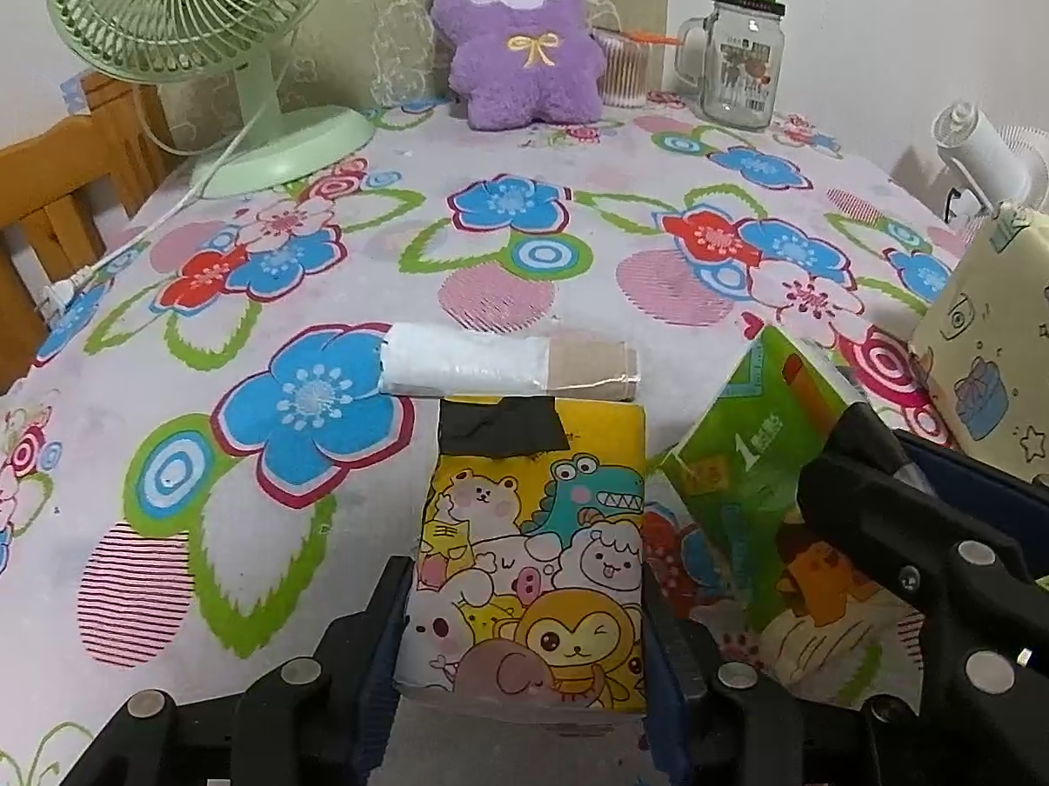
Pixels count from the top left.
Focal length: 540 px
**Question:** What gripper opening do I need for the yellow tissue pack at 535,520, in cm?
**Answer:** 4.5 centimetres

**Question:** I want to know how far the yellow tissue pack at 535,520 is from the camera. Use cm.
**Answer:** 11.0 centimetres

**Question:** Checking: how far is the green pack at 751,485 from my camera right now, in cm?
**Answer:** 11.9 centimetres

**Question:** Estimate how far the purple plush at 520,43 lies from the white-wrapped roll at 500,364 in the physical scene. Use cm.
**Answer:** 33.7 centimetres

